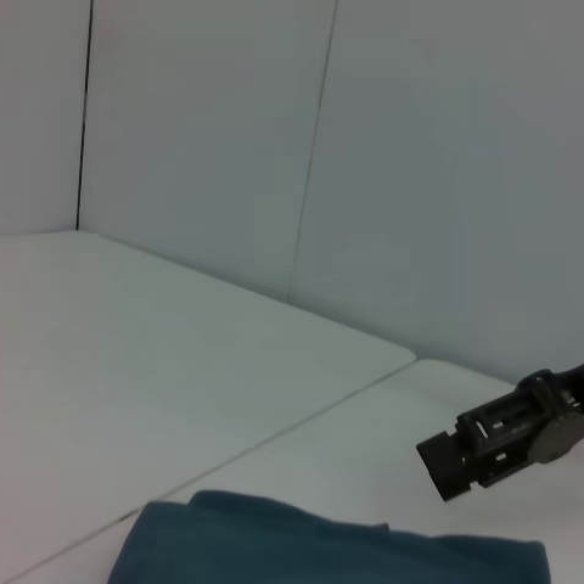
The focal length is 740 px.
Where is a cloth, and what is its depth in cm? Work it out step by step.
Location: (225, 538)
Edge pixels: (128, 537), (490, 537)
Apparent size = 490 - 128 = 362 px
Real size ~ 22.8 cm
Depth = focal length * real size / apparent size = 740 * 22.8 / 362 = 46.6 cm
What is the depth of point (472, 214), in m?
0.81
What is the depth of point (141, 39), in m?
1.01
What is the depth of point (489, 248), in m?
0.80
